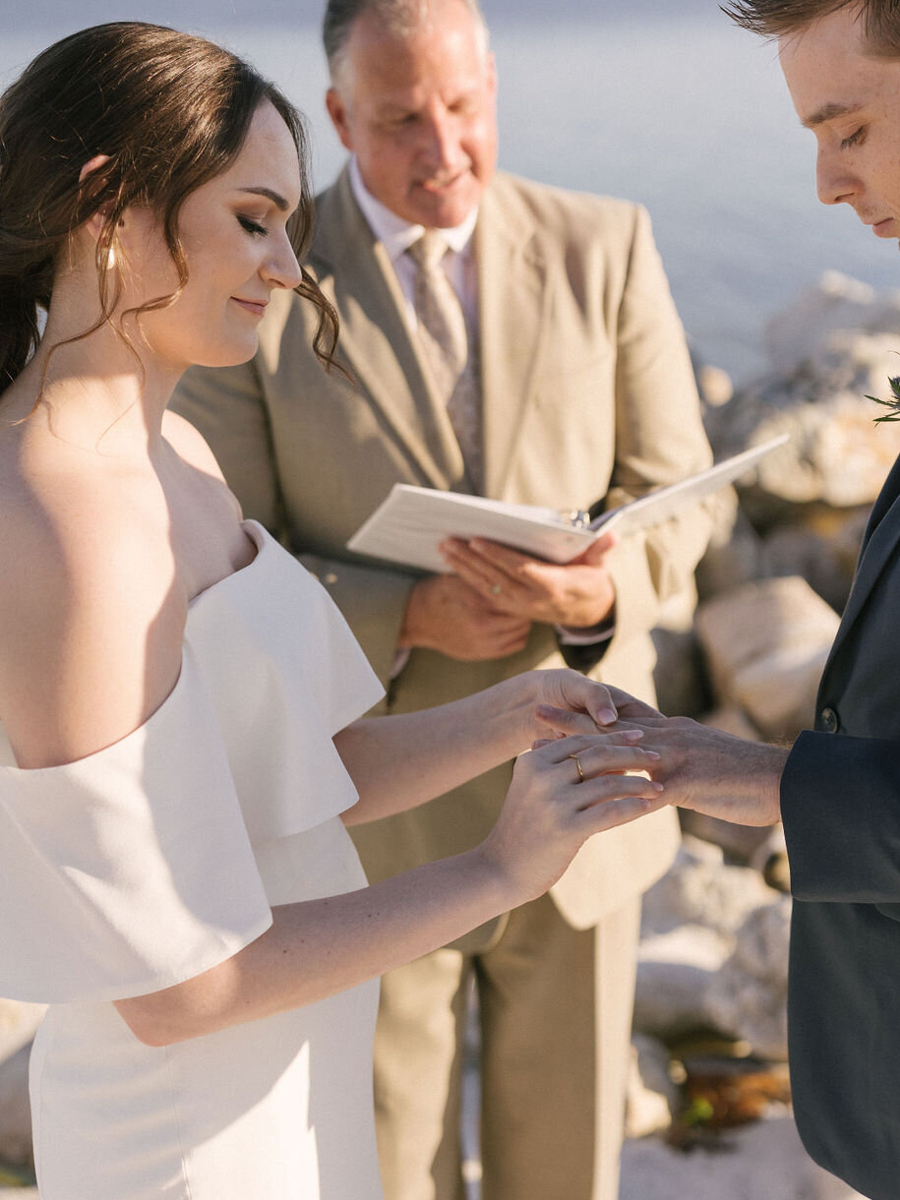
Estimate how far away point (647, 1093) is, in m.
3.816
